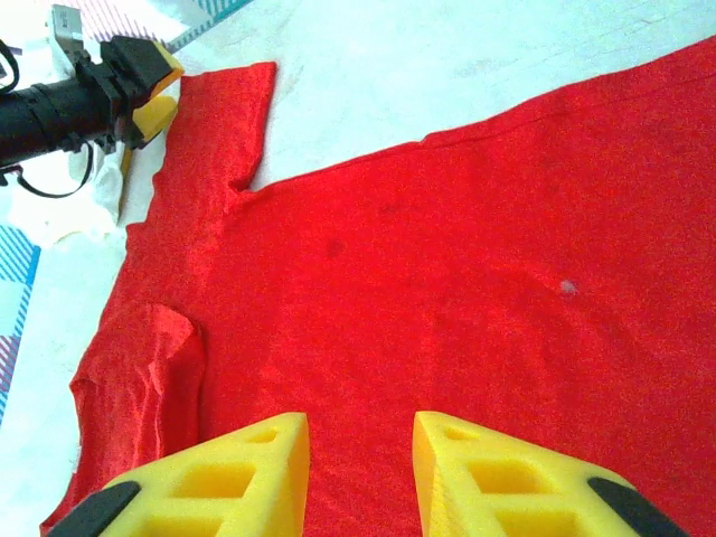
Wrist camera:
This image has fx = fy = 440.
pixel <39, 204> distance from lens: 60.5 cm
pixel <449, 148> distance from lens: 27.6 cm
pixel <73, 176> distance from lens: 53.0 cm
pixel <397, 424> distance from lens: 25.3 cm
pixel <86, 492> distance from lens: 43.8 cm
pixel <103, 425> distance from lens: 44.4 cm
